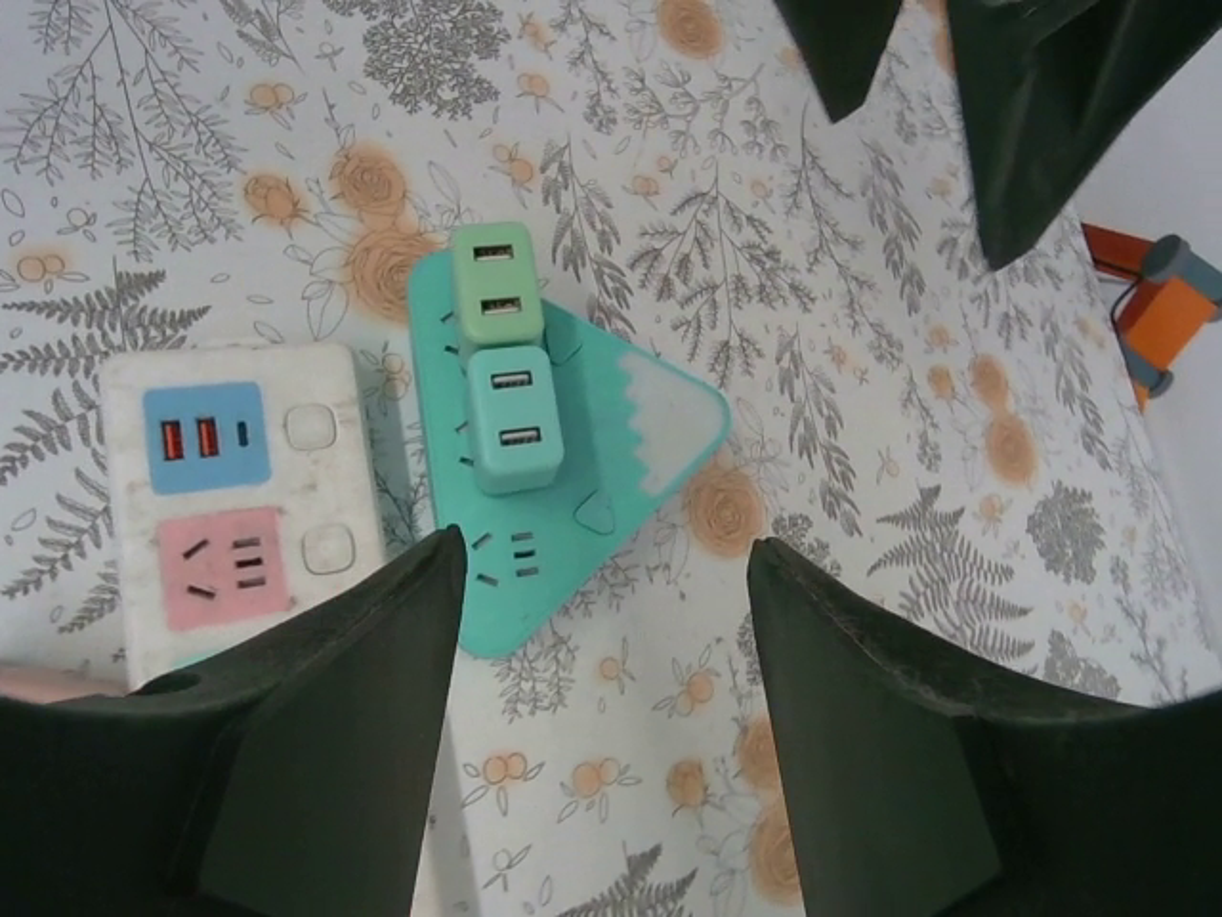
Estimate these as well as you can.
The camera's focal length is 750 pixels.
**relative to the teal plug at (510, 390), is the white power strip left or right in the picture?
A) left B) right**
A)

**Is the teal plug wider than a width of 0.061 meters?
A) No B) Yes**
A)

